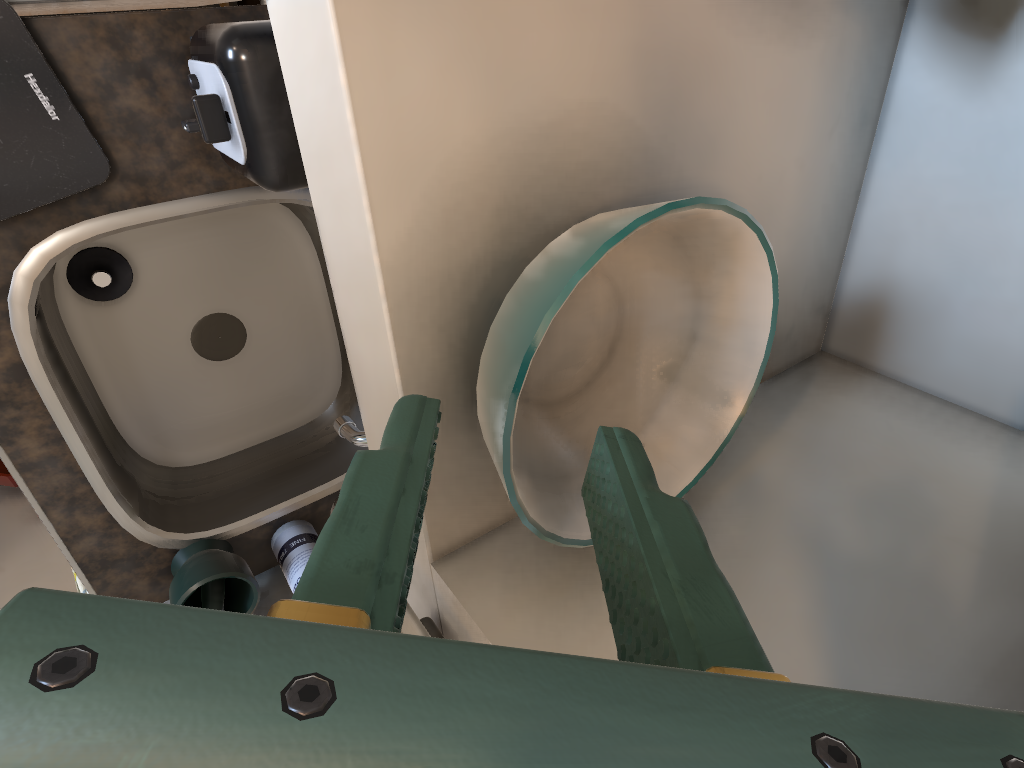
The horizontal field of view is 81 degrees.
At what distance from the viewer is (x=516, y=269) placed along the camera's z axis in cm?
24.4

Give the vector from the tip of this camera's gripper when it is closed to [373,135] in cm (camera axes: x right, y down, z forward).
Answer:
(-4.4, -9.3, 3.7)

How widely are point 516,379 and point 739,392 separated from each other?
0.453ft

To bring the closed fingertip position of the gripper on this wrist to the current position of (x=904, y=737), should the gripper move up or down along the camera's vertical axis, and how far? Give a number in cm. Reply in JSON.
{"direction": "down", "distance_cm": 2.1}

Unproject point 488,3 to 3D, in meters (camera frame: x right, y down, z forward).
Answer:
(-0.007, -0.121, 0.192)

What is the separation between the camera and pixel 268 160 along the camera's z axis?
0.557 metres

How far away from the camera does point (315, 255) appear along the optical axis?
952 mm

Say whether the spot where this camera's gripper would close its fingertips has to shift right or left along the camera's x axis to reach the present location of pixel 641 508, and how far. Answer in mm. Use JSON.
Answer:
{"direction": "right", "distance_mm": 25}

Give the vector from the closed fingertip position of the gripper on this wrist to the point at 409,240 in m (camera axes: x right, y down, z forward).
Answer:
(-0.036, -0.066, 0.059)

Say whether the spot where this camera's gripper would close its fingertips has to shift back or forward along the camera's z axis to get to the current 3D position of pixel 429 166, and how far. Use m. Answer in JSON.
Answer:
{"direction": "forward", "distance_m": 0.052}

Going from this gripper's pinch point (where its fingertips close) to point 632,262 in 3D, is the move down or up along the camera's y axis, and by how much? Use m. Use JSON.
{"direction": "up", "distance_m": 0.068}

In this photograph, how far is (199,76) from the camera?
0.592 meters

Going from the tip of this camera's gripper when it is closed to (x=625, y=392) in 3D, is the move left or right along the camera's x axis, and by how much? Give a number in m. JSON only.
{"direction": "right", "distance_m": 0.055}

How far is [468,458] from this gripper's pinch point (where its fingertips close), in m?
0.124

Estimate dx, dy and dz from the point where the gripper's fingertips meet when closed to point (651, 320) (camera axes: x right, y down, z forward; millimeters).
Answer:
(65, -45, 132)

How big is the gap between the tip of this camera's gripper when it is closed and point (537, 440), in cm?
11.8

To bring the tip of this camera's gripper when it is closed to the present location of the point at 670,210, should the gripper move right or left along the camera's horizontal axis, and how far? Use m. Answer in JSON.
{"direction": "right", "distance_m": 0.050}

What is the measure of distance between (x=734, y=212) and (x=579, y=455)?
125 mm

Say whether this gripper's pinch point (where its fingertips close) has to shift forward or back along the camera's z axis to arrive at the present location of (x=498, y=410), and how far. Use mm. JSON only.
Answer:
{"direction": "forward", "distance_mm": 45}

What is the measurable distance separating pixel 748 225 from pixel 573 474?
0.418 ft
